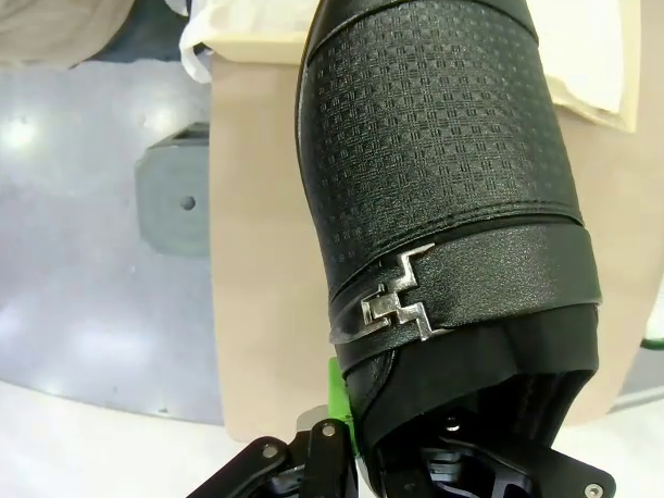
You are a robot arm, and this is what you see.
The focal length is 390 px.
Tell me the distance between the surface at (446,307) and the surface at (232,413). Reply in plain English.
Somewhere around 43.9 cm.
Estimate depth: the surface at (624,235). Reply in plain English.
The camera is 40.2 cm from the surface at (624,235).
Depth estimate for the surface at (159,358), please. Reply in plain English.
About 147.8 cm.
